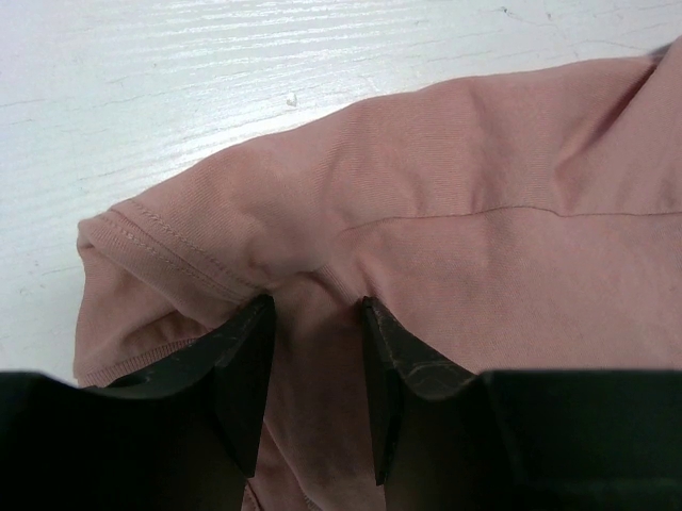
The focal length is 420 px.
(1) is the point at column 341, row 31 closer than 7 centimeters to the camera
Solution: no
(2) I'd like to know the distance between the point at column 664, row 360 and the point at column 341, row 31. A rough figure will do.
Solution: 17 centimeters
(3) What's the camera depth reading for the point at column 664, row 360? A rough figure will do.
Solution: 16 centimeters
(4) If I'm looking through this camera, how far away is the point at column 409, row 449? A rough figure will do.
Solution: 6 centimeters
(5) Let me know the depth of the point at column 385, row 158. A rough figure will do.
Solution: 14 centimeters
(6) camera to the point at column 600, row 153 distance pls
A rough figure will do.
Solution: 15 centimeters
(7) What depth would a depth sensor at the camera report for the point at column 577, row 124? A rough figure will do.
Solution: 16 centimeters
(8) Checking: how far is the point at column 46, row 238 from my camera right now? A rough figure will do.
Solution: 14 centimeters
